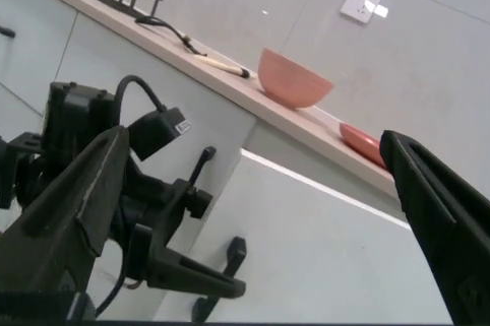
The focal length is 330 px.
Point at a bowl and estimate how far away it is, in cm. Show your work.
Position in the image: (293, 85)
Edge pixels: (258, 67), (319, 100)
Size in the image = sqrt((319 - 258)^2 + (100 - 67)^2) = 69 px
True size ≈ 12.4 cm
Depth = focal length * true size / size in the image = 330 * 12.4 / 69 = 59.3 cm
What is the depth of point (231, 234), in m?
0.317
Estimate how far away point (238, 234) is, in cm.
31.7
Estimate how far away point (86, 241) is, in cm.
9.1
